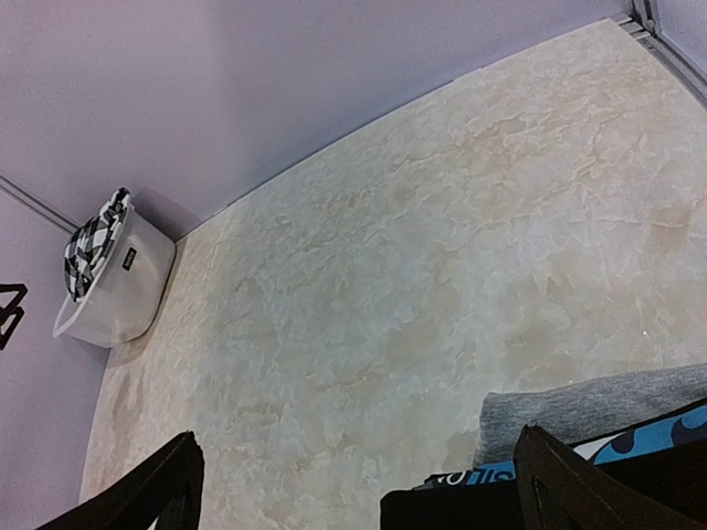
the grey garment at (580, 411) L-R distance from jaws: right 12.4 centimetres
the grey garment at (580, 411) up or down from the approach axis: down
